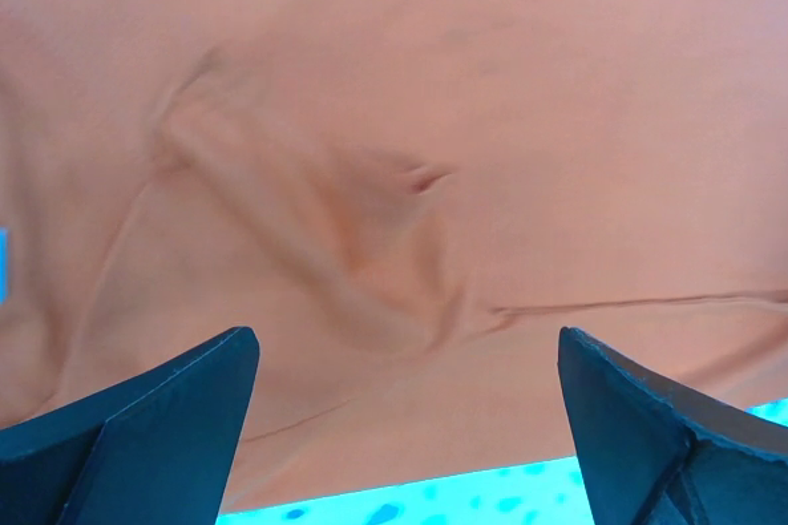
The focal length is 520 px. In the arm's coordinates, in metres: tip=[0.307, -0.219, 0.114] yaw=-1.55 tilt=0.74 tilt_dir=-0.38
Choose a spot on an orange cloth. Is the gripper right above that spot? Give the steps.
Orange cloth: pixel (405, 154)
Going straight down, the gripper lands at: (341, 269)
Error right in the picture ≈ 0.031 m
Error up in the picture ≈ 0.053 m
Picture right, in the arm's axes = (cos(yaw), sin(yaw)) = (cos(-1.55), sin(-1.55)) = (0.021, -1.000)
Picture up, in the arm's axes = (-sin(yaw), cos(yaw)) = (1.000, 0.021)
Move = error right × picture right + error up × picture up = 0.031 × (0.021, -1.000) + 0.053 × (1.000, 0.021) = (0.054, -0.030) m
Goal = tip + move = (0.307, -0.219) + (0.054, -0.030) = (0.361, -0.249) m
Distance to move = √(0.054² + (-0.030)²) = 0.062 m
Lined up (within 0.02 m)? 0.062 ≥ 0.02, so no
